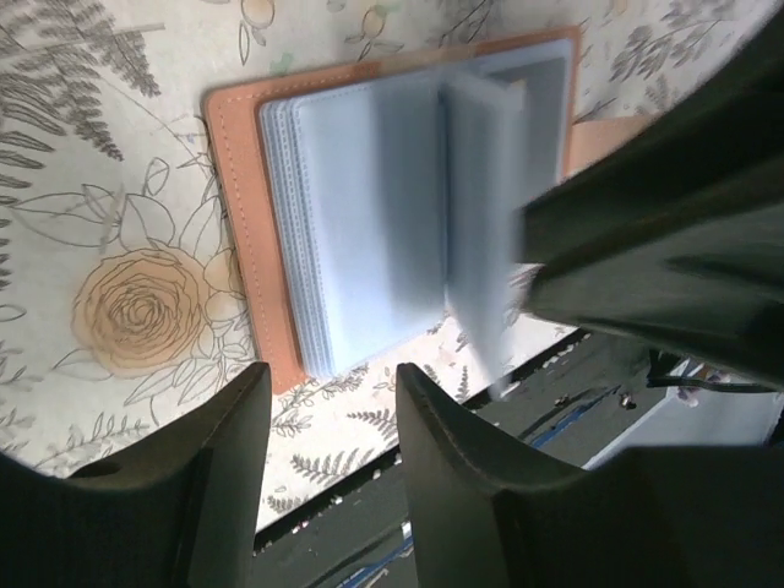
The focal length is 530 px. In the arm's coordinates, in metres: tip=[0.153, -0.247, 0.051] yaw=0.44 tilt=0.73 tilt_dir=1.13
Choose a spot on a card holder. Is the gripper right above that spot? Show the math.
Card holder: pixel (410, 156)
Spot straight below the gripper: (271, 315)
Offset right in the picture ≈ 0.050 m
Offset up in the picture ≈ 0.049 m
Picture right, in the arm's axes = (cos(yaw), sin(yaw)) = (cos(0.44), sin(0.44)) = (0.905, 0.426)
Picture up, in the arm's axes = (-sin(yaw), cos(yaw)) = (-0.426, 0.905)
Move = offset right · picture right + offset up · picture up = 0.050 · (0.905, 0.426) + 0.049 · (-0.426, 0.905) = (0.024, 0.066) m
Goal = tip + move = (0.153, -0.247) + (0.024, 0.066) = (0.177, -0.181) m
Length of the move = √(0.024² + 0.066²) = 0.070 m
Lined up (within 0.02 m)? 0.070 ≥ 0.02, so no
